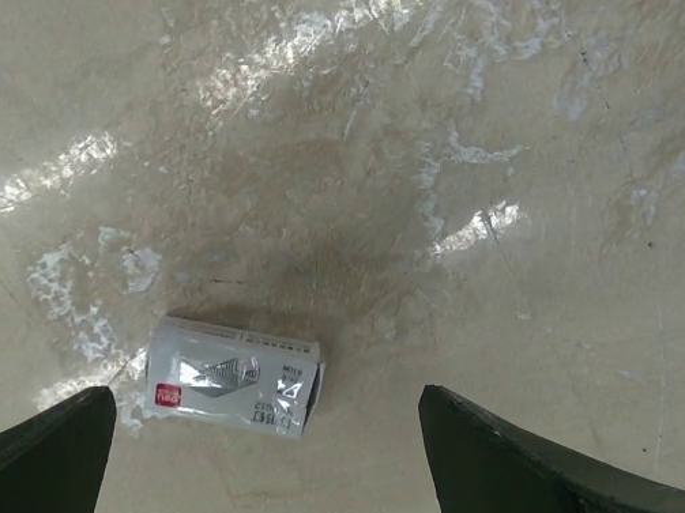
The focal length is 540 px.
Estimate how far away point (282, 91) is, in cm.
15.6
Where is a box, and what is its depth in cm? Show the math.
Position in the image: (234, 377)
Edges: (147, 363), (319, 392)
Apparent size = sqrt((319 - 147)^2 + (392 - 363)^2) = 174 px
Real size ≈ 5.7 cm
Distance = focal length * real size / apparent size = 540 * 5.7 / 174 = 17.7 cm
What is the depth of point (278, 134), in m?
0.16
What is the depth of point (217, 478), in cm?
21.1
